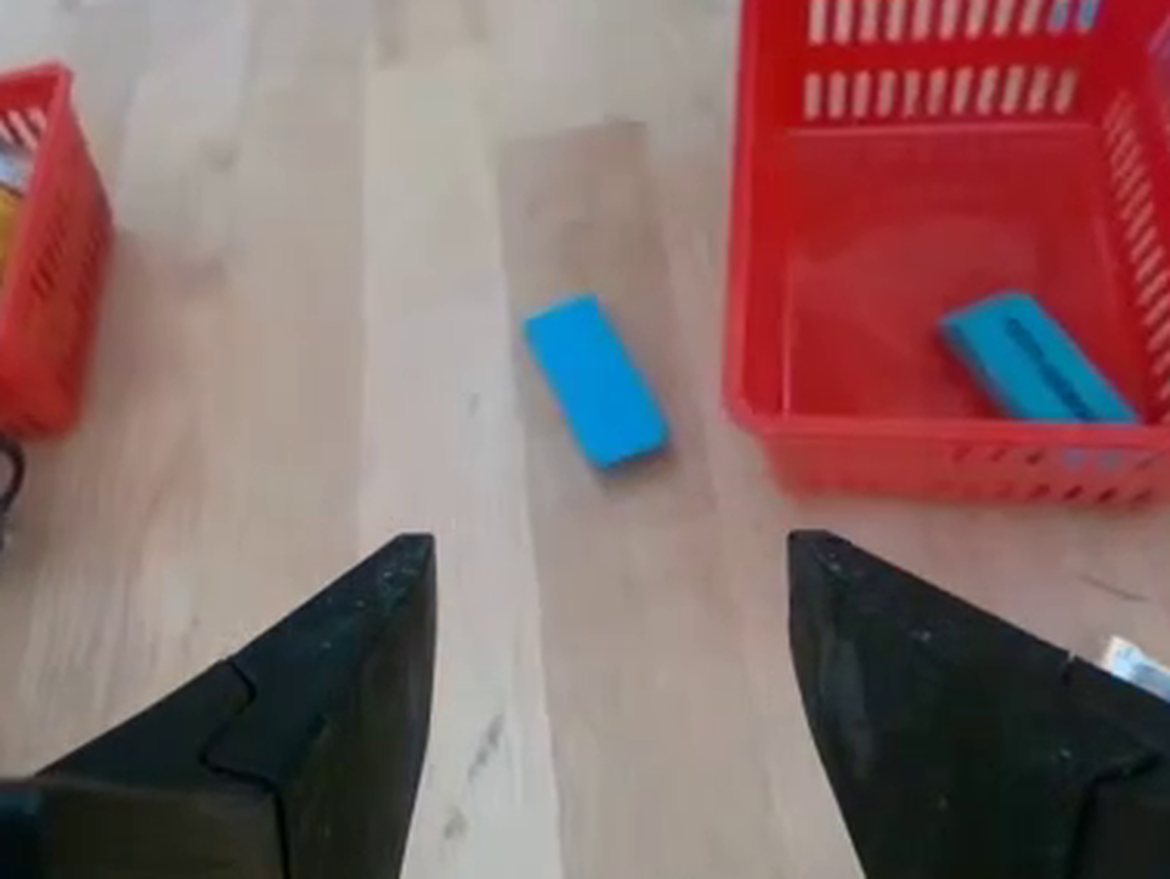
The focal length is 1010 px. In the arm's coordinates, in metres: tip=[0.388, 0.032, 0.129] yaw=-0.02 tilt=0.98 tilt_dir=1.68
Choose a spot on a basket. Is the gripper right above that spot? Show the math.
Basket: pixel (1004, 137)
Where the gripper would land: (677, 835)
Gap right in the picture ≈ 0.115 m
Gap up in the picture ≈ 0.187 m
Picture right, in the arm's axes = (cos(yaw), sin(yaw)) = (cos(-0.02), sin(-0.02)) = (1.000, -0.020)
Picture up, in the arm's axes = (-sin(yaw), cos(yaw)) = (0.020, 1.000)
Move = gap right × picture right + gap up × picture up = 0.115 × (1.000, -0.020) + 0.187 × (0.020, 1.000) = (0.119, 0.185) m
Goal = tip + move = (0.388, 0.032) + (0.119, 0.185) = (0.507, 0.217) m
Distance to move = √(0.119² + 0.185²) = 0.220 m
Lined up (within 0.02 m)? 0.220 ≥ 0.02, so no
